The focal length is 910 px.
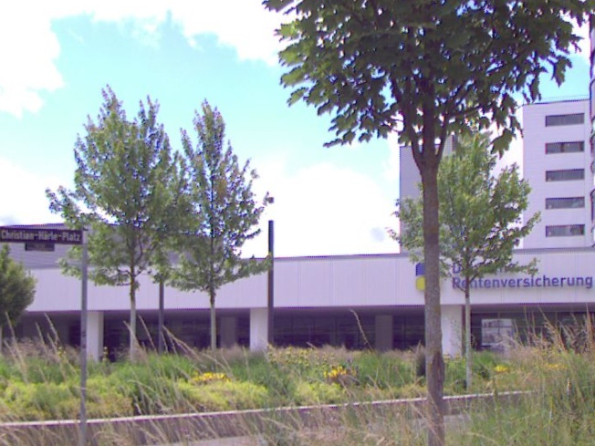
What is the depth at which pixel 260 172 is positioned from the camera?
23.6m

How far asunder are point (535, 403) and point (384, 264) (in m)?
35.5

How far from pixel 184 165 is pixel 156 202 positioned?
4.33m

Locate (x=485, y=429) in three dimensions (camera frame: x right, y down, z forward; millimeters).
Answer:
(1678, 1773, 8017)

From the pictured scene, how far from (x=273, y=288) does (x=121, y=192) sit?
25891mm

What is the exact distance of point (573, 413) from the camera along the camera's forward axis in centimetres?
873

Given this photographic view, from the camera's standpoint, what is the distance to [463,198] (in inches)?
828

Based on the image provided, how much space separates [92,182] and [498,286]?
26.3 m

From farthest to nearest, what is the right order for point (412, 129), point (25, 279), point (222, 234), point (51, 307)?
point (51, 307), point (25, 279), point (222, 234), point (412, 129)

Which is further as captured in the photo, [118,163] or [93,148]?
[93,148]

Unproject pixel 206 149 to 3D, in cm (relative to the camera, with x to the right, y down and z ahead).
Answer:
(-236, -180, 2368)

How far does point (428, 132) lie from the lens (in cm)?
602

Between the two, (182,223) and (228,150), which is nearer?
(182,223)

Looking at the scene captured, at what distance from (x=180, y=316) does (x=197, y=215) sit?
124 feet

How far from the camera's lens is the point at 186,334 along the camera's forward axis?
57.4 metres

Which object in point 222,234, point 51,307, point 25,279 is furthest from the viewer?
point 51,307

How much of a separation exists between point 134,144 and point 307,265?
25848 mm

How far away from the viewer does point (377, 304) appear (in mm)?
45973

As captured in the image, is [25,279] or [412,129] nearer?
[412,129]

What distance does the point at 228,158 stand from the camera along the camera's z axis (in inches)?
944

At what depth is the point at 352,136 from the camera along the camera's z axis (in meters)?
6.50

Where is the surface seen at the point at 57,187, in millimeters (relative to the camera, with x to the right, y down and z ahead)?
(-5357, -762, 20259)

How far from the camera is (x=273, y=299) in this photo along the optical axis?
45.4m
